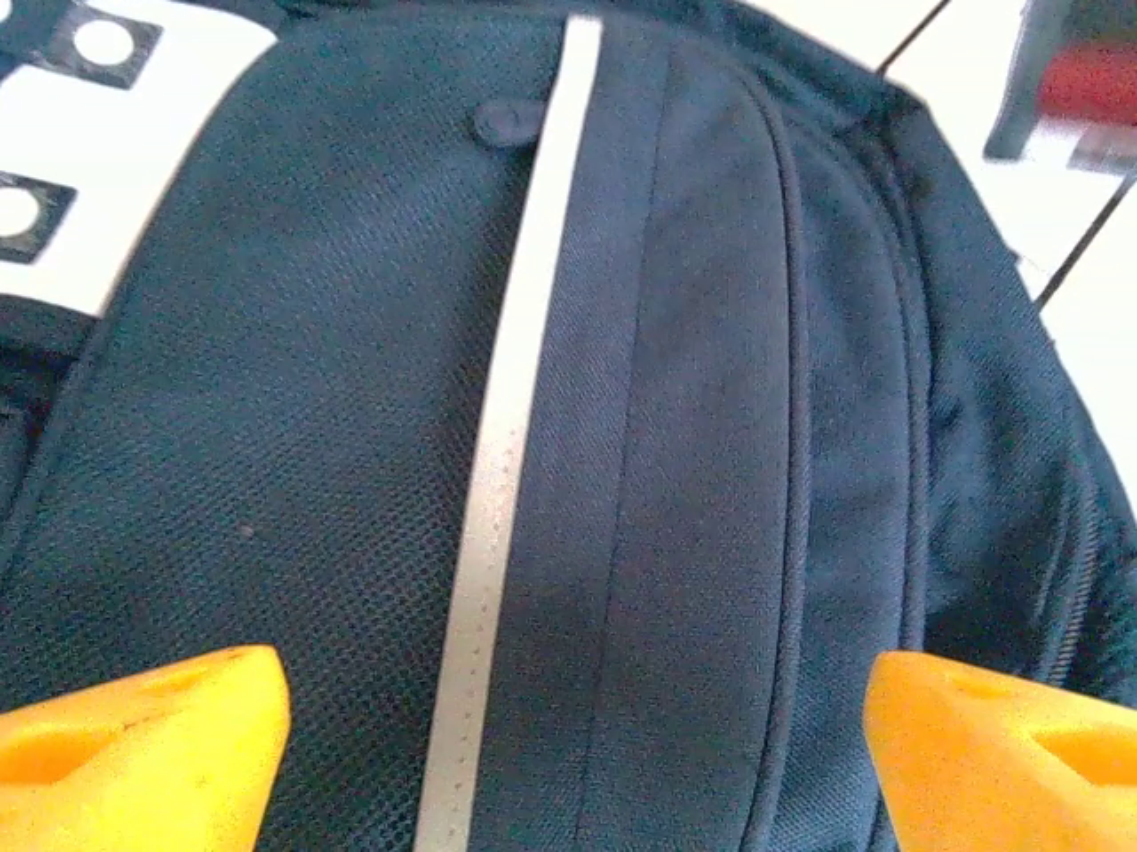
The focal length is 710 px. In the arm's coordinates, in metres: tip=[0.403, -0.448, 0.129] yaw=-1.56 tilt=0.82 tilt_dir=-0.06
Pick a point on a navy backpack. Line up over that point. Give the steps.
Navy backpack: at (565, 371)
Going straight down, the gripper lands at: (558, 686)
Gap right in the image ≈ 0.001 m
Gap up in the image ≈ 0.063 m
Image right, in the arm's axes = (cos(yaw), sin(yaw)) = (cos(-1.56), sin(-1.56)) = (0.011, -1.000)
Image up, in the arm's axes = (-sin(yaw), cos(yaw)) = (1.000, 0.011)
Move = gap right * image right + gap up * image up = 0.001 * (0.011, -1.000) + 0.063 * (1.000, 0.011) = (0.063, 0.000) m
Goal = tip + move = (0.403, -0.448) + (0.063, 0.000) = (0.466, -0.448) m
Distance to move = sqrt(0.063^2 + 0.000^2) = 0.063 m
Lined up before moving (within 0.02 m)? 0.063 >= 0.02, so no
